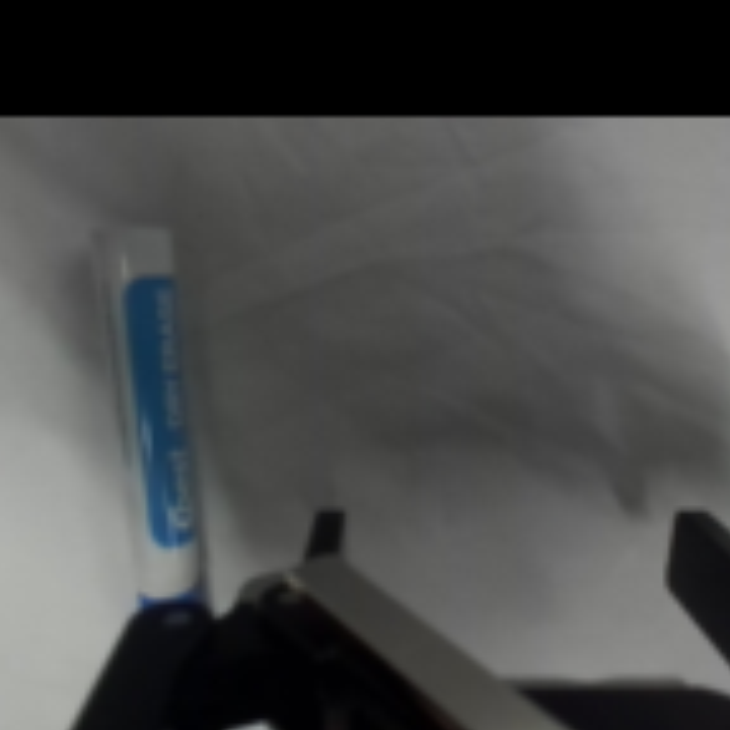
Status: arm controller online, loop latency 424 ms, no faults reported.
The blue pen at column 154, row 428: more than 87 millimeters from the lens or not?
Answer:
Yes.
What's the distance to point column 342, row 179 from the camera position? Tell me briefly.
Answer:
Somewhere near 153 millimeters.
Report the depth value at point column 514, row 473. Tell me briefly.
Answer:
Estimated at 159 millimeters.
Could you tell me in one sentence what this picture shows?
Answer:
A white dry-erase marker with a blue label lies on a pale, wrinkled, shadowed surface, with dark gripper parts along the bottom of the view.
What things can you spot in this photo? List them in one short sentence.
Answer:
I can see a dry-erase marker, black gripper parts, a grey flat-edged piece and a pale wrinkled surface.
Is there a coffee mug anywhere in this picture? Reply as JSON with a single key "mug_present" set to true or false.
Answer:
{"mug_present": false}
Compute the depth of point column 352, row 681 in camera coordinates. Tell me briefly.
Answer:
Approximately 85 millimeters.
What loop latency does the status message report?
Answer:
424 ms
